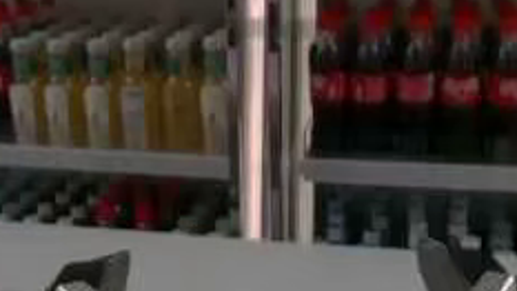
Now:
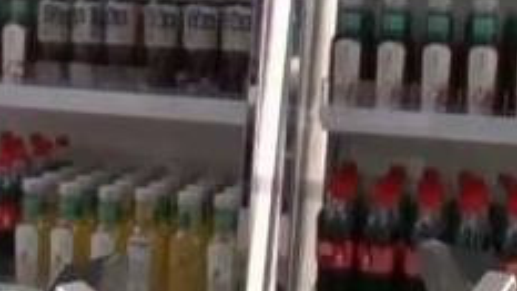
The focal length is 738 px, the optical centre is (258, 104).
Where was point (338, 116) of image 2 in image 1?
out of view
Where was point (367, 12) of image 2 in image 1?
out of view
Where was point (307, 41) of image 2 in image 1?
out of view
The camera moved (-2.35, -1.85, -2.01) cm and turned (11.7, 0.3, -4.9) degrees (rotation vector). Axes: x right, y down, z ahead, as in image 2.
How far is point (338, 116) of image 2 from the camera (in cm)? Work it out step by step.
Match in image 1: out of view, so can't triangulate
Depth ≈ 118.5 cm
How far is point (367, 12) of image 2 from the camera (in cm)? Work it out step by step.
Match in image 1: out of view, so can't triangulate
Depth ≈ 124.4 cm
